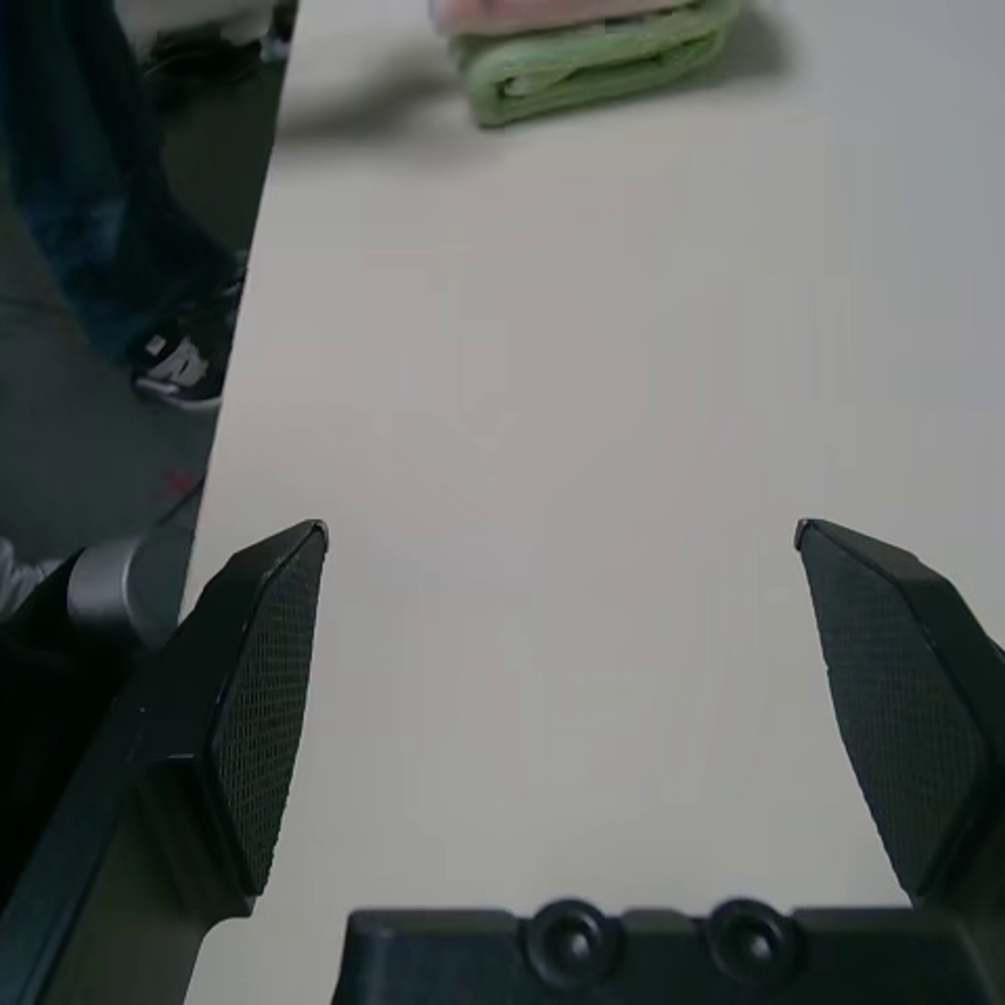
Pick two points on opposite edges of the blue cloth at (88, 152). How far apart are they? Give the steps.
Physical span ≈ 22.0 cm
Opposite edges: (14, 192), (154, 117)
Span in pixels = √((154 − 14)² + (192 − 117)²) = 159 px
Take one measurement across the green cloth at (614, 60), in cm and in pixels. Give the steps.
Physical span ≈ 14.2 cm
Opposite edges: (464, 84), (721, 43)
Span in pixels = √((721 − 464)² + (84 − 43)²) = 260 px
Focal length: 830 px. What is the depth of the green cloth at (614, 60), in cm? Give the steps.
Depth = focal length × physical span / span in pixels = 830 × 14.2 / 260 = 45.3 cm
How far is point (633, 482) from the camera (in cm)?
30.7
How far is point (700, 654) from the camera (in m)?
0.264
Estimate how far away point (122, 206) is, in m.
1.177
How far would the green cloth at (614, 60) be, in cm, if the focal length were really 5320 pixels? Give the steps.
Depth = focal length × physical span / span in pixels = 5320 × 14.2 / 260 = 290.6 cm
